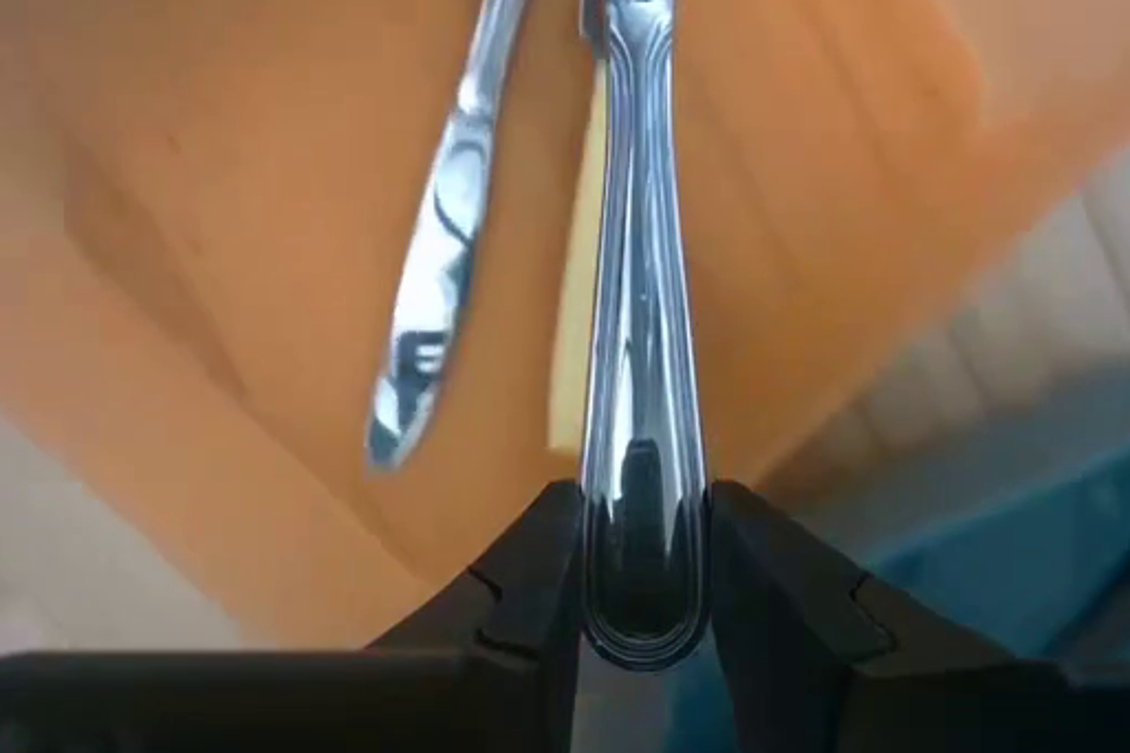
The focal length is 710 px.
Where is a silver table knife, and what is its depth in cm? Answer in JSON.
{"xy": [432, 289], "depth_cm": 21.6}
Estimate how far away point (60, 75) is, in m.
0.199
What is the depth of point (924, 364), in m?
0.234
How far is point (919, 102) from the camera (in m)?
0.222
